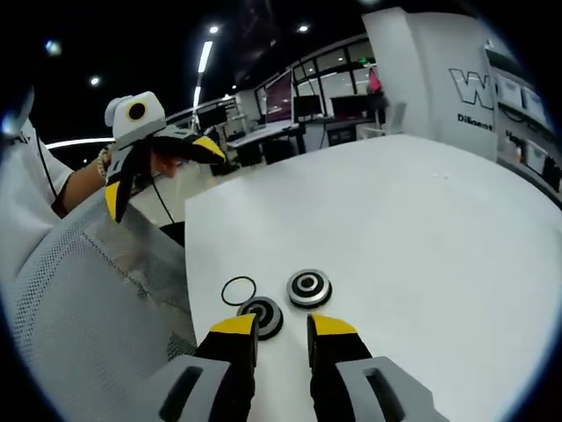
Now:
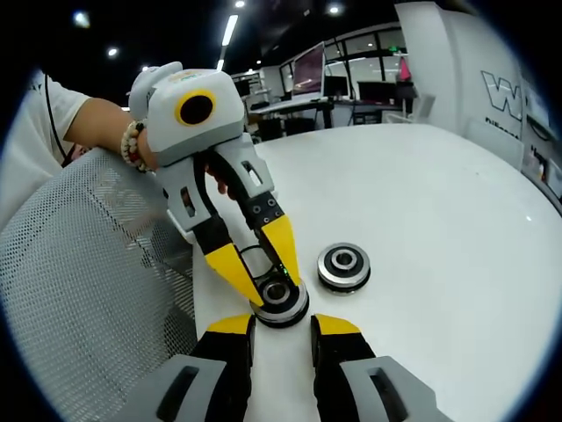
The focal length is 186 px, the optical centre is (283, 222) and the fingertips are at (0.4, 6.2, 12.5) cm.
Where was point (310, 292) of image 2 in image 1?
[283, 310]
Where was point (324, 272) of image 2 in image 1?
[292, 294]
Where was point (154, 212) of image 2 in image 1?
[143, 247]
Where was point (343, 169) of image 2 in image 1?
[312, 197]
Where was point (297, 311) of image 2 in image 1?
[273, 325]
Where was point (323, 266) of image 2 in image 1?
[291, 290]
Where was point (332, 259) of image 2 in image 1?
[298, 284]
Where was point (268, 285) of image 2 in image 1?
[248, 307]
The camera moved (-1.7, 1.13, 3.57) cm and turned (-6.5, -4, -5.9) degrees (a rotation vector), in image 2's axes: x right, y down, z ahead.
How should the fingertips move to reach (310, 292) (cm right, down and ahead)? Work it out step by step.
In image 1: (283, 310)
Lens distortion: too large to triangulate
Depth by eye ≈ 14.1 cm
Right of the camera ≈ 2.1 cm
Down from the camera ≈ 5.6 cm
Offset = (right, down, depth) − fingertips = (2.1, 5.6, 14.1) − (0.4, 6.2, 12.5) = (1.7, -0.6, 1.6) cm
Is that point where the fingertips would close? no
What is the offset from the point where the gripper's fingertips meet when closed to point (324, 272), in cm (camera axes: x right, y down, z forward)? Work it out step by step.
In image 1: (292, 294)
Lens distortion: small
With the camera's turn undone = (292, 294) rotated by (6.5, 4, 5.9) degrees = (298, 272)
Parallax in x = 298 − 324 = -26 px
Pixels from centre = 298 − 283 = 15 px
Depth = (focal length × move right − pixels from centre × move ahead) ÷ parallax = (186 × (-1.7) − 15 × 3.57) ÷ (-26) = (-316.2 − 53.55) ÷ (-26) = -369.75 ÷ (-26) = 14.2 cm
Right of the camera ≈ 3.2 cm
Down from the camera ≈ 4.0 cm
Offset = (right, down, depth) − fingertips = (3.2, 4.0, 14.2) − (0.4, 6.2, 12.5) = (2.8, -2.2, 1.7) cm
Is that point where the fingertips would close? no
